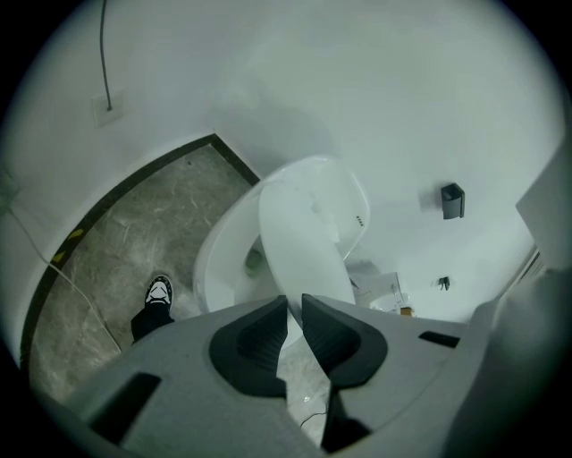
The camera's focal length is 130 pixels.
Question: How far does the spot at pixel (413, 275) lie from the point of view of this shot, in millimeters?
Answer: roughly 1019 millimeters

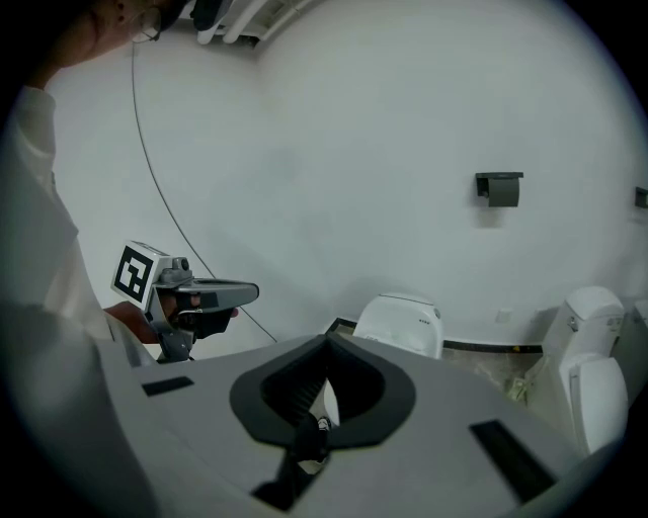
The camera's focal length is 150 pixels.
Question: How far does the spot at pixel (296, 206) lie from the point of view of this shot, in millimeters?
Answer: roughly 1053 millimeters

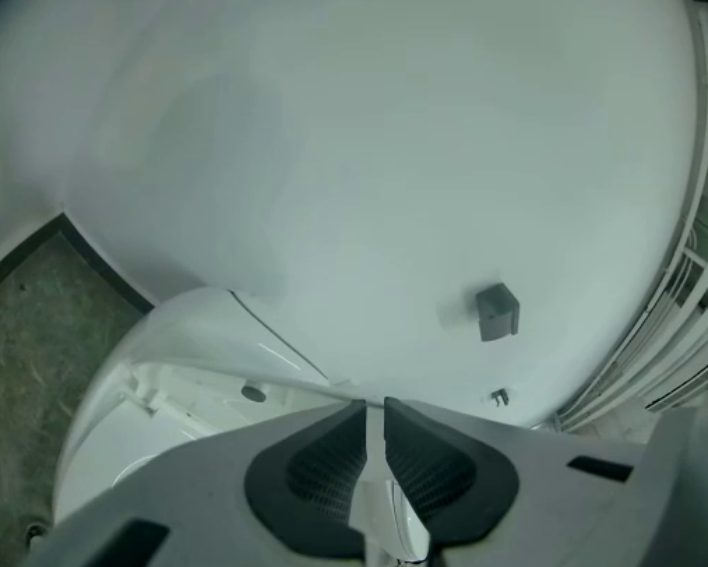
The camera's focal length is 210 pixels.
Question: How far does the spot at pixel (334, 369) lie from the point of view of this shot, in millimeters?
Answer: roughly 825 millimeters

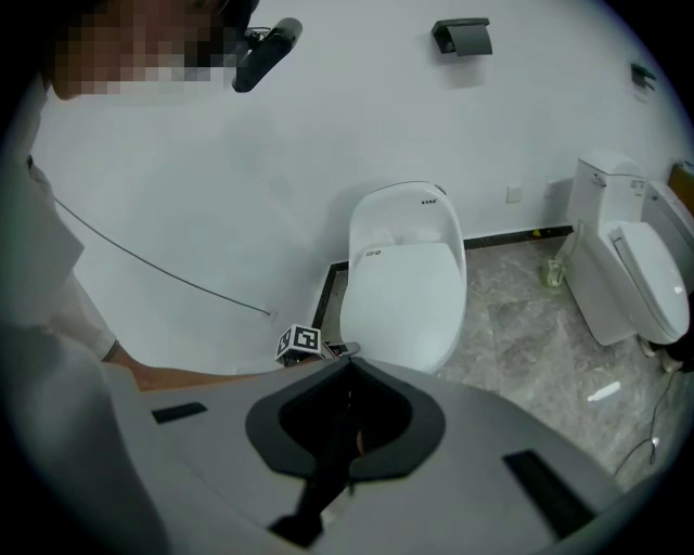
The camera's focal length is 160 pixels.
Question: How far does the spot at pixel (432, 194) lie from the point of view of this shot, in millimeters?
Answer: roughly 453 millimeters

